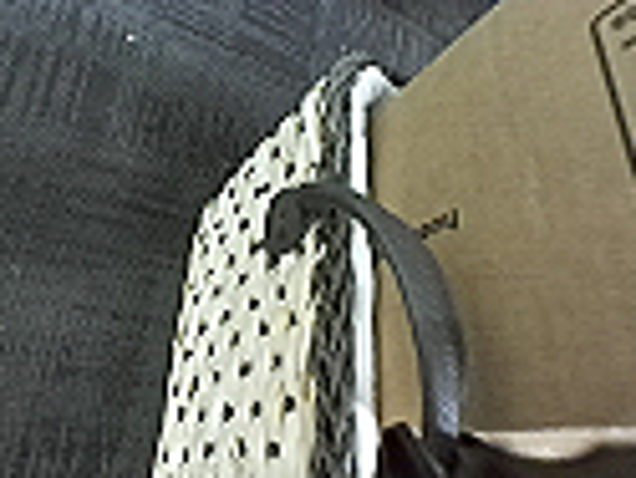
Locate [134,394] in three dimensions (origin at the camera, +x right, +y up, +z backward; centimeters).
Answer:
(-14.3, -12.2, -35.8)

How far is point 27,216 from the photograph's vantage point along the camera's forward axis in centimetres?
34.1

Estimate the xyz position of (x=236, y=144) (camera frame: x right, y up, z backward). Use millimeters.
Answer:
(-78, 90, -445)

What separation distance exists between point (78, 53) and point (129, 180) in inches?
4.30

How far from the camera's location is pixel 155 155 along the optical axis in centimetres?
39.9

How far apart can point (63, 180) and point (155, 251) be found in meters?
0.086

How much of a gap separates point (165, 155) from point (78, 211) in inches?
3.38

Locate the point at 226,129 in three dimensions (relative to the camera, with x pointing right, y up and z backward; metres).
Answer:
(-0.087, 0.104, -0.442)

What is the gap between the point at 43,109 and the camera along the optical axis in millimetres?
358

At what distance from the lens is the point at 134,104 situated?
0.397m

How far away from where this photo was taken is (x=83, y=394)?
33.9 centimetres

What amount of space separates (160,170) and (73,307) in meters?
0.132

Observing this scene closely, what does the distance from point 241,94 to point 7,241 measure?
24.1 centimetres

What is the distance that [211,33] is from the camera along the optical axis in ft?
1.480

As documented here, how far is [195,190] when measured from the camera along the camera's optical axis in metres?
0.415

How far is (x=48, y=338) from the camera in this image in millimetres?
334

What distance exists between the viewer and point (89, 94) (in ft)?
1.242
